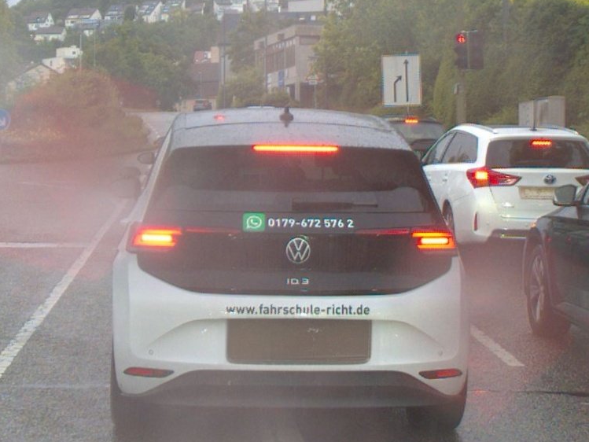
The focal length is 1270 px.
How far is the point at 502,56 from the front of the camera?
32.1 m

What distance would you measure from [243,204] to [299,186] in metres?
0.27

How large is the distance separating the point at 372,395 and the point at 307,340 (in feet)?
1.20

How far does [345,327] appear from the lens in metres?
5.84

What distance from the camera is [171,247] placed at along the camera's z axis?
587 cm

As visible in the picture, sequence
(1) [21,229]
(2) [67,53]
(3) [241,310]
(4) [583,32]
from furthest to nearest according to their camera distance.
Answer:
(2) [67,53] → (4) [583,32] → (1) [21,229] → (3) [241,310]

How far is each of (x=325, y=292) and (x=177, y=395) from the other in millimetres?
802

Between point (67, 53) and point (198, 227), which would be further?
point (67, 53)

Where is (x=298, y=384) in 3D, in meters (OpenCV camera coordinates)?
(0.02, 0.69, 5.77)

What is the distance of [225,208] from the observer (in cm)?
574

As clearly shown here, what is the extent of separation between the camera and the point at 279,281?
18.8ft

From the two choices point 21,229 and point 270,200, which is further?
point 21,229

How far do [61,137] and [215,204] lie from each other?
31.0 m

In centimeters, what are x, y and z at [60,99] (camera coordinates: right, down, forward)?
(-687, -339, 3695)

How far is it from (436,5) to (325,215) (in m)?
40.1

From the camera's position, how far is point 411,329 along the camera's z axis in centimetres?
584

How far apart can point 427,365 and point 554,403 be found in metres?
0.62

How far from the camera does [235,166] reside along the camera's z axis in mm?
5838

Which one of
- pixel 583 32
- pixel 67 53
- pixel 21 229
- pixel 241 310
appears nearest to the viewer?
pixel 241 310

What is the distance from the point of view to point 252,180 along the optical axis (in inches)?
229

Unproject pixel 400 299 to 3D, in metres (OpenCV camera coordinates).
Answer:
(0.48, 0.33, 5.81)

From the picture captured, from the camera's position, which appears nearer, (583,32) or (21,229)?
(21,229)

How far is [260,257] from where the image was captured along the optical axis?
577 cm
